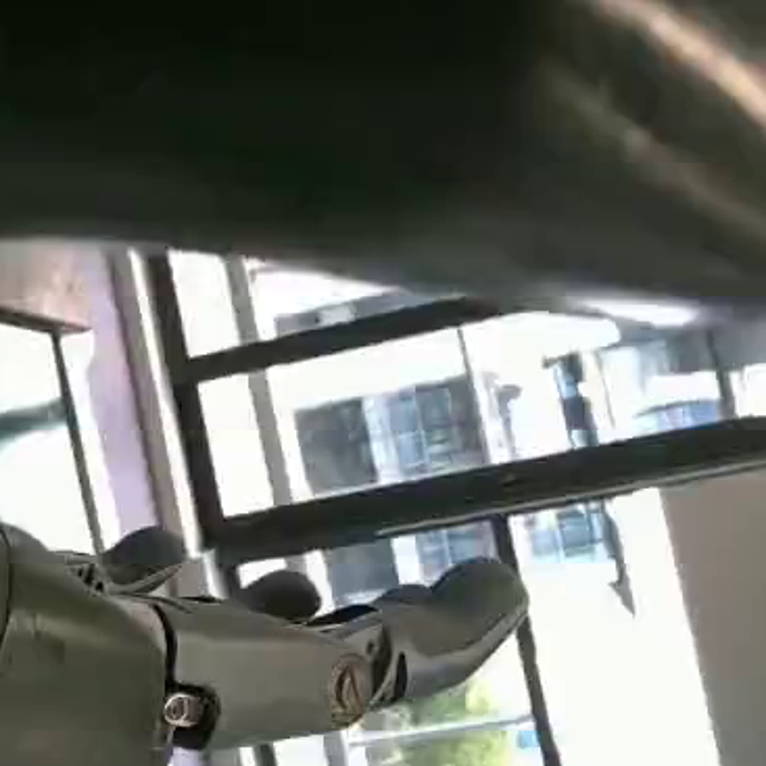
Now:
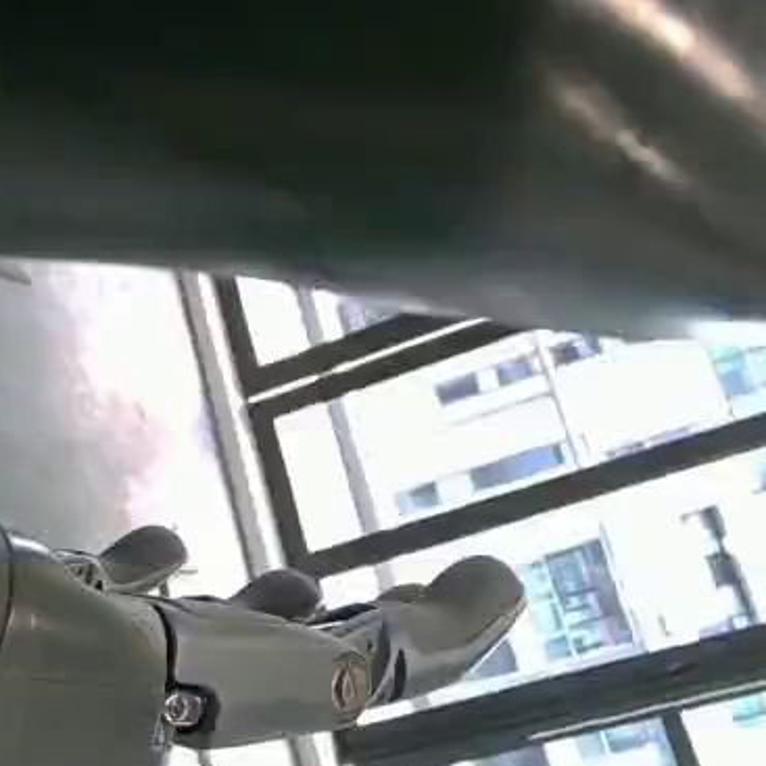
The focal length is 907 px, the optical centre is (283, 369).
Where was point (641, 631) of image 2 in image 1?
[491, 452]
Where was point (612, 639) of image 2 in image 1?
[462, 453]
